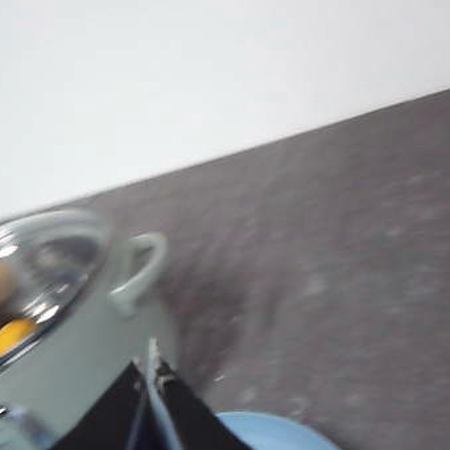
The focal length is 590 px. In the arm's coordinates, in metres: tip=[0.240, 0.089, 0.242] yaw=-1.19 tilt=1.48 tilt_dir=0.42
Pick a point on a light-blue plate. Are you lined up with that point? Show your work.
Light-blue plate: pixel (292, 446)
Where the gripper would land, going straight down: below the picture
Error right in the picture ≈ 0.011 m
Error up in the picture ≈ 0.169 m
Picture right, in the arm's axes = (cos(yaw), sin(yaw)) = (cos(-1.19), sin(-1.19)) = (0.372, -0.928)
Picture up, in the arm's axes = (-sin(yaw), cos(yaw)) = (0.928, 0.372)
Move = error right * picture right + error up * picture up = 0.011 * (0.372, -0.928) + 0.169 * (0.928, 0.372) = (0.161, 0.053) m
Goal = tip + move = (0.240, 0.089) + (0.161, 0.053) = (0.401, 0.142) m
Length of the move = sqrt(0.161^2 + 0.053^2) = 0.169 m
Lined up (within 0.02 m)? 0.169 >= 0.02, so no
